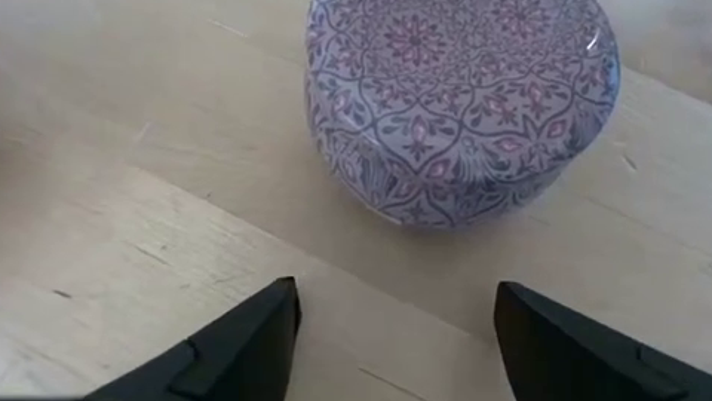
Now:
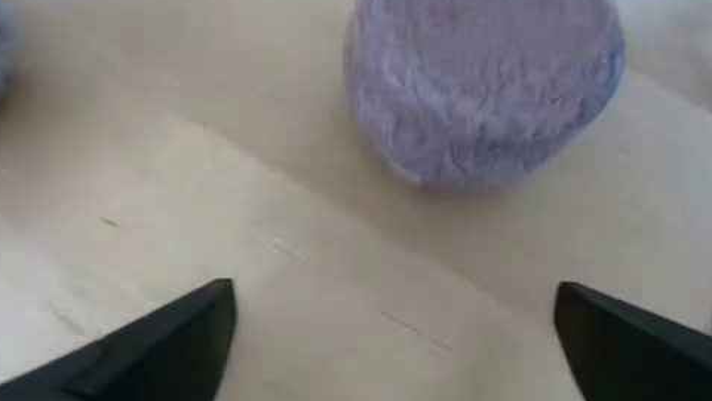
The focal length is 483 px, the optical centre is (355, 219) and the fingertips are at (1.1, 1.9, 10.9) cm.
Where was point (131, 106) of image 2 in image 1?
[83, 156]
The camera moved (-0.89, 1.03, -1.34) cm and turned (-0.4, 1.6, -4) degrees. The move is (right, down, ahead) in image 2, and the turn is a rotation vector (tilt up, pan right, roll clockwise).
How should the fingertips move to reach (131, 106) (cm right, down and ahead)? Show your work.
Match in image 1: (83, 156)
Lens distortion: small
With the camera's turn undone = (83, 156) rotated by (0.4, -1.6, 4) degrees = (70, 132)
Shift in x = 70 − 131 = -61 px
Pixels from centre = 70 − 355 = -285 px
Depth = (focal length × move right − pixels from centre × move ahead) / shift = (483 × (-0.89) − (-285) × (-1.34)) / (-61) = (-429.87 − 381.9) / (-61) = -811.77 / (-61) = 13.3 cm
Right of the camera = (x − centre x) × depth / focal length = (131 − 355) × 13.3 / 483 = -6.2 cm
Down from the camera = (y − centre y) × depth / focal length = (106 − 219) × 13.3 / 483 = -3.1 cm
Offset = (right, down, depth) − fingertips = (-6.2, -3.1, 13.3) − (1.1, 1.9, 10.9) = (-7.3, -5.0, 2.4) cm
If I closed now, would that point be between the fingertips? no
